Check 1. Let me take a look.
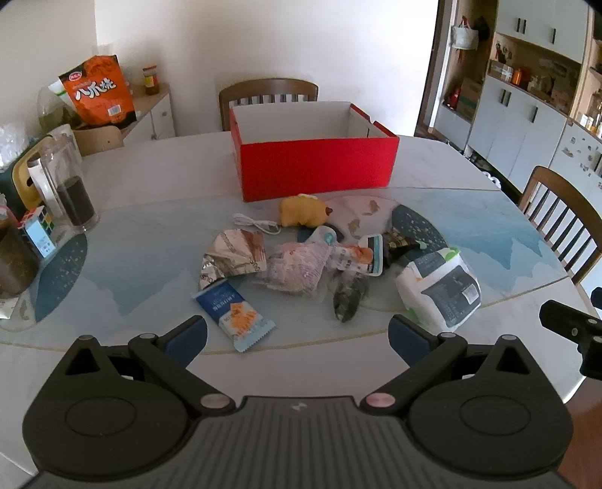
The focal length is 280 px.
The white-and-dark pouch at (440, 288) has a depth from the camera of 302 mm.
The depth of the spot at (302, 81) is 1117 mm.
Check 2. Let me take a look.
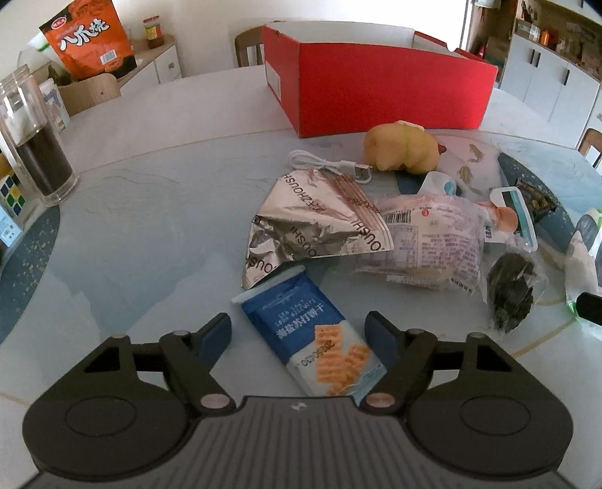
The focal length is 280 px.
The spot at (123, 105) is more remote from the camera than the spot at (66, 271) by 232 mm.
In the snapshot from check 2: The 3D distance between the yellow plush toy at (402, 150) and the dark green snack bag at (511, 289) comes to 145 mm.
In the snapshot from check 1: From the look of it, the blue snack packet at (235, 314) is 300 mm from the camera.
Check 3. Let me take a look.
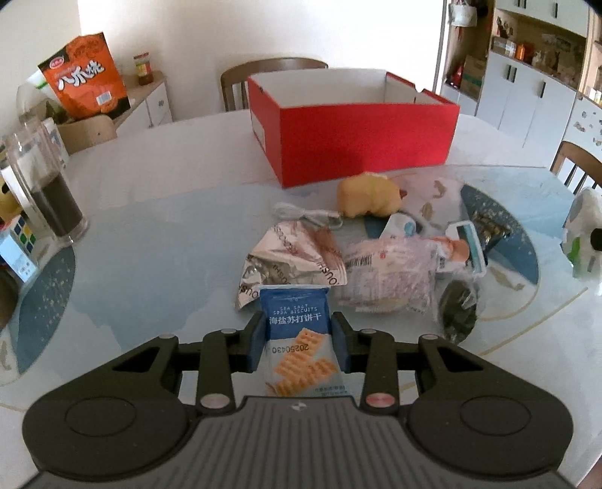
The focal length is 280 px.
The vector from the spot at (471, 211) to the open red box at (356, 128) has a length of 190 mm.
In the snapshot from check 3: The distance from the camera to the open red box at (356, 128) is 316 mm.
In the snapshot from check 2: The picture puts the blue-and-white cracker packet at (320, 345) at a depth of 143 mm.
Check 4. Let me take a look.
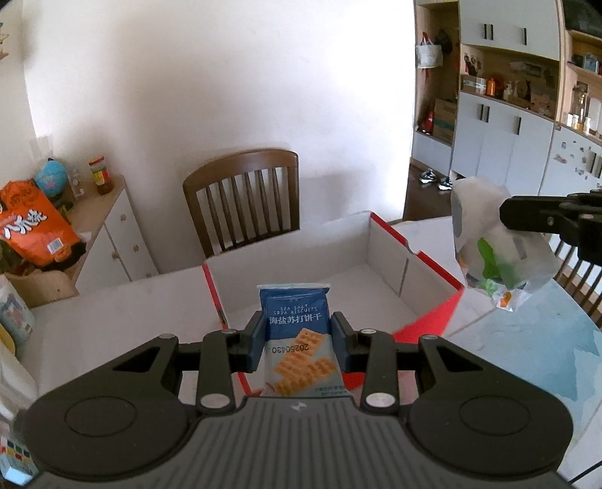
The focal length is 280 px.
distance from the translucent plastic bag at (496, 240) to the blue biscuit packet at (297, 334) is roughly 120 mm
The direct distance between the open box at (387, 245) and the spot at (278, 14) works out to 932 mm.
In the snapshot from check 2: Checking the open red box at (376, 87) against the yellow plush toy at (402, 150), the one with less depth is the yellow plush toy.
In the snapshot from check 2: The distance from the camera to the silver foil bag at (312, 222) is 161 mm.
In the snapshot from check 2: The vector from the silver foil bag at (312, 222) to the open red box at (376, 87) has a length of 198 mm.
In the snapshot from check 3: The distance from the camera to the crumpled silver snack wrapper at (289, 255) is 224 mm.
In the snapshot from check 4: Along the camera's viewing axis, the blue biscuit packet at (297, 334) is 146 mm out.
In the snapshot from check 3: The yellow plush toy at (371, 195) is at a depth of 284 mm.
